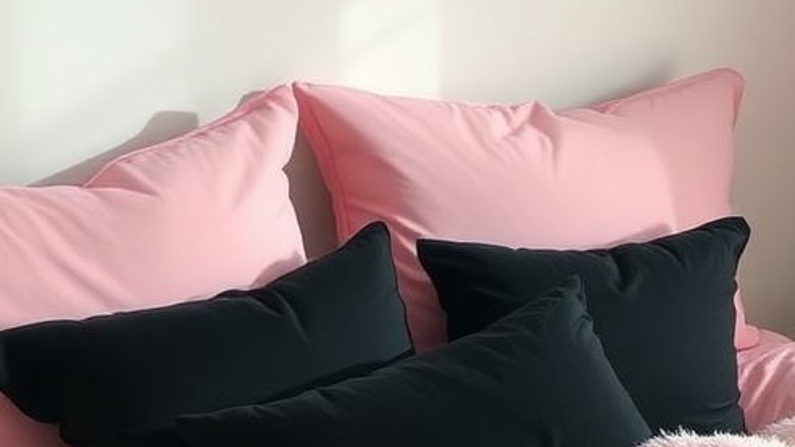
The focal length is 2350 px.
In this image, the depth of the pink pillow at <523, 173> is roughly 11 feet.
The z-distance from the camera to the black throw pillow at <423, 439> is 9 feet.
